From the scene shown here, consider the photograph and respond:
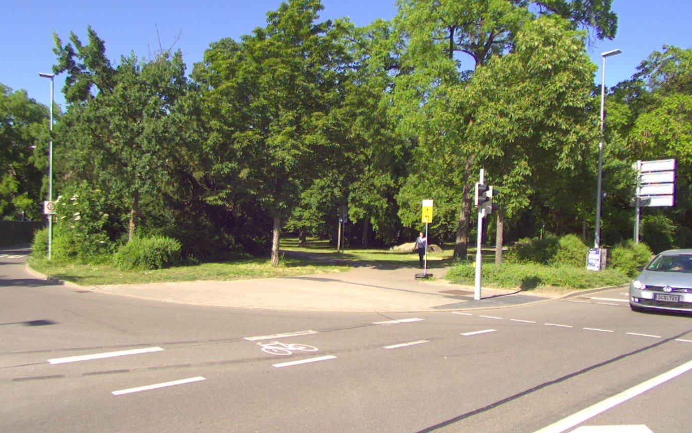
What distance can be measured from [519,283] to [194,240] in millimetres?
13685

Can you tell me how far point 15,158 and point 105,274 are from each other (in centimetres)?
4760

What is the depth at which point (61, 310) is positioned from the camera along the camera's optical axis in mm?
9444

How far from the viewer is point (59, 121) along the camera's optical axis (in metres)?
19.1

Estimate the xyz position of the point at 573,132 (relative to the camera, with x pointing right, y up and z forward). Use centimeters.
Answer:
(751, 266, 1810)

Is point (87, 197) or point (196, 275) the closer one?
point (196, 275)

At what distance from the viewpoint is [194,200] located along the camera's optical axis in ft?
88.5

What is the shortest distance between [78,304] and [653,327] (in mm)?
11545

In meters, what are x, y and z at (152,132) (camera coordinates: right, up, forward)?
(-7.29, 3.06, 18.37)

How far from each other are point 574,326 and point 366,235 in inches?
1969

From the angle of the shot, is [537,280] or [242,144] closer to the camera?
[537,280]

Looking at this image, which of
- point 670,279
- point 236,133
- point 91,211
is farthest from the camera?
point 91,211

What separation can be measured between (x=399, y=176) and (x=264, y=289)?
4107 cm

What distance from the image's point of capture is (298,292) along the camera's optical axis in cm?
1375

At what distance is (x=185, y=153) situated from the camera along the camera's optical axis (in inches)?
878

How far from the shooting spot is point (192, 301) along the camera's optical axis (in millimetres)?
11813

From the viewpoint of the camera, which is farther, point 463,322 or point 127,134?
point 127,134

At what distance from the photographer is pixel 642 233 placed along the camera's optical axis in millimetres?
27230

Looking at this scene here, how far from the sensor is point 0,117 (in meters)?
51.3

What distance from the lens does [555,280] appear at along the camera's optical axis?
17477mm

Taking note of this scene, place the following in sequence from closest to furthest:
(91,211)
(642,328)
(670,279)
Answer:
(642,328) → (670,279) → (91,211)

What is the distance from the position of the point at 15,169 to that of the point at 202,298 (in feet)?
173

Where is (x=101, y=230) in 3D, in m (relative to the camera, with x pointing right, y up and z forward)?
(-11.31, -0.61, 22.15)
